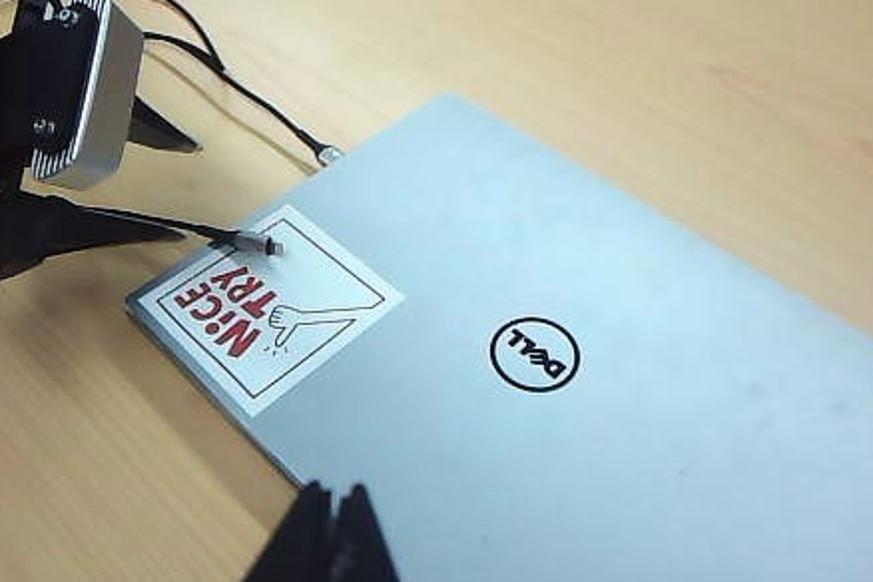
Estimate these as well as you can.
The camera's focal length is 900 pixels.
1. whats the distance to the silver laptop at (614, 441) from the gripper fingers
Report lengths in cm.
30.3cm.
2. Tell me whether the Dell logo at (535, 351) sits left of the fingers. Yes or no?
No.
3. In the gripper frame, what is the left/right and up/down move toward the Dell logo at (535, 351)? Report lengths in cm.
5.4cm to the right and 20.2cm down.
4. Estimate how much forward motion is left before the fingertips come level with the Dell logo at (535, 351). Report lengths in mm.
245mm.
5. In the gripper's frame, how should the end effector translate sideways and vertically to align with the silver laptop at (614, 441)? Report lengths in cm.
8.4cm to the right and 21.0cm down.
